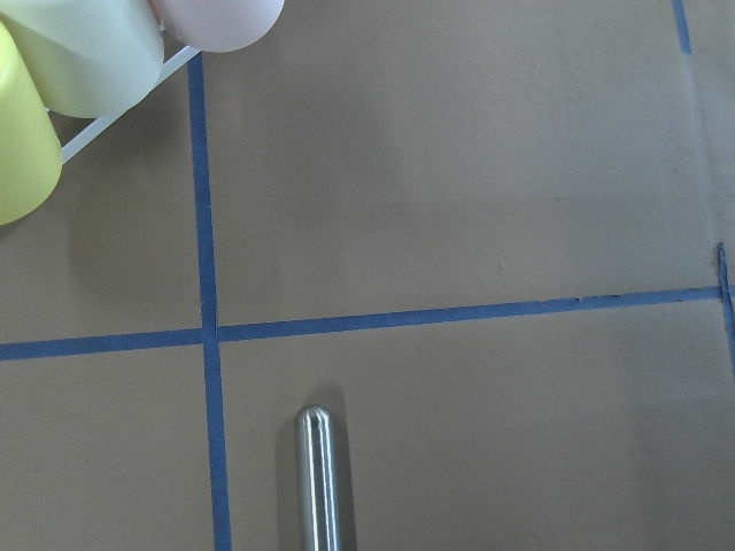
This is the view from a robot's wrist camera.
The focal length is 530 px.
How far is the point at [598, 340] from me, looking through this camera?
Roughly 39.6 centimeters.

i need the depth for the point at [662, 80]
Around 43.9 centimeters.

Find which of the point at [40, 331] and the point at [541, 110] lies farther from the camera.
I think the point at [541, 110].

I want to know how far the point at [619, 317] is from the camera.
Depth: 40.2 centimeters.

How far off is the point at [439, 300] from whoever took this picture?
The depth is 37.2 centimeters.

What's the camera's distance to the point at [272, 375]?
It's roughly 34.1 centimeters from the lens.

Judging from the image, how far is the point at [439, 300] from the point at [619, 317]?
14.3 centimeters or so.

